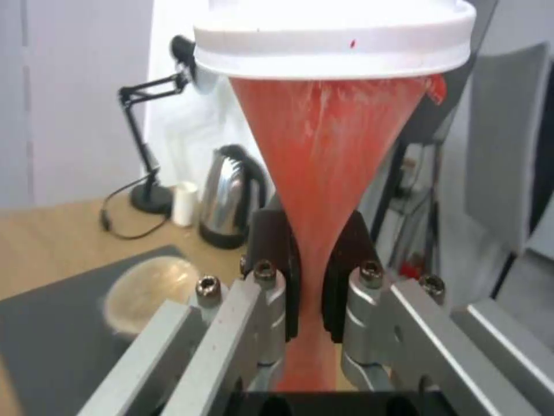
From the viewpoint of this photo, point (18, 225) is 695 mm away.
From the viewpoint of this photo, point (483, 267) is 2349 mm away.
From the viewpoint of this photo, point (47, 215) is 759 mm away.
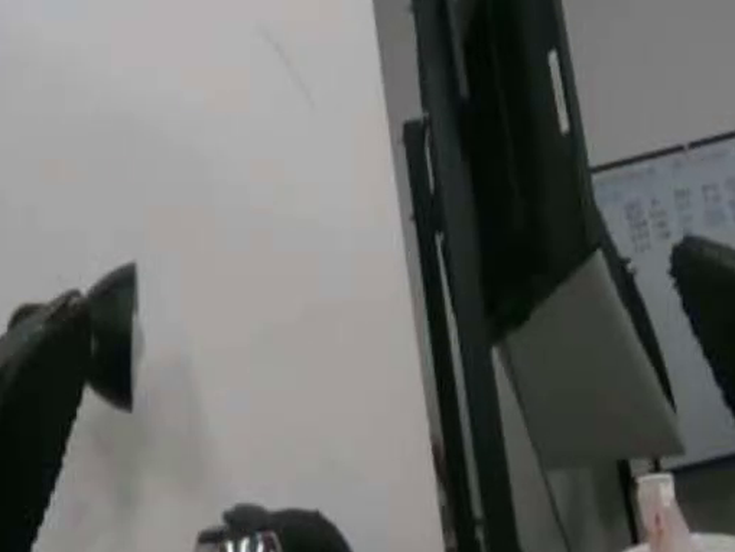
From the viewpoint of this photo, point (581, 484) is 2915 mm away.
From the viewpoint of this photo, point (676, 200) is 2728 mm away.
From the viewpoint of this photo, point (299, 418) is 884 mm away.
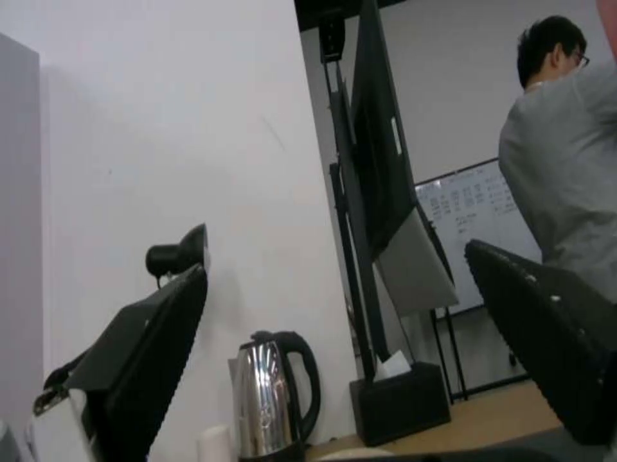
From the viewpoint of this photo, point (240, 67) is 970 mm away.
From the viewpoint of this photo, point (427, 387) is 708 mm away.
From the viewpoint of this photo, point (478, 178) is 2684 mm away.
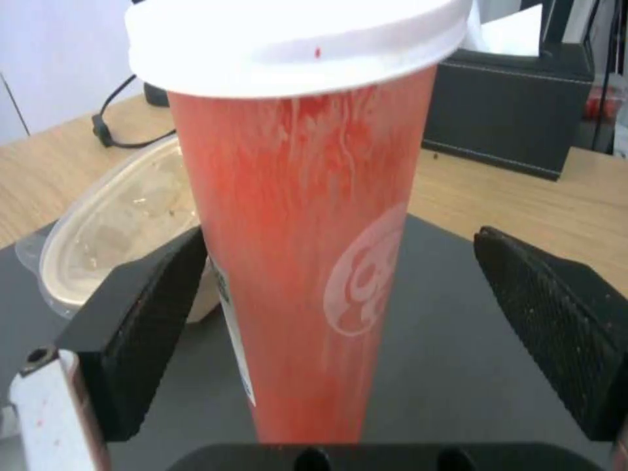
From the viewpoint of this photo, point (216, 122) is 73 mm away.
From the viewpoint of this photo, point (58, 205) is 392 mm away.
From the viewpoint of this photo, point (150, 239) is 282 mm away.
